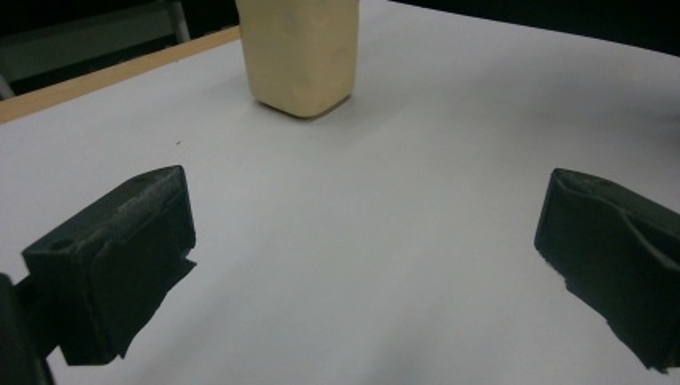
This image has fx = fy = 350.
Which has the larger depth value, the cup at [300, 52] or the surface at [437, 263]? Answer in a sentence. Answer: Between the cup at [300, 52] and the surface at [437, 263], the greater distance from the camera belongs to the cup at [300, 52].
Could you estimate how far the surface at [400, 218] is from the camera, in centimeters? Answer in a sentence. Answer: The distance from the camera to the surface at [400, 218] is 22.2 cm.
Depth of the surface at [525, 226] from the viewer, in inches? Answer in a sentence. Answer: The surface at [525, 226] appears at a camera distance of 8.7 in.
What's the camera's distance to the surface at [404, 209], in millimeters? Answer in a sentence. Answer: The distance between the lens and the surface at [404, 209] is 229 mm.
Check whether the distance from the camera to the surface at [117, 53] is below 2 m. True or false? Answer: true
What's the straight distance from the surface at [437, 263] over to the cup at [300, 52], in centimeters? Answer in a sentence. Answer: The vector from the surface at [437, 263] to the cup at [300, 52] has a length of 18.2 cm.
